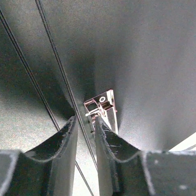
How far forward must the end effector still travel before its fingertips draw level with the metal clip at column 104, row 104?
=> 0.6 inches from the fingertips.
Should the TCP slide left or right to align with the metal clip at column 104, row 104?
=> The metal clip at column 104, row 104? right.
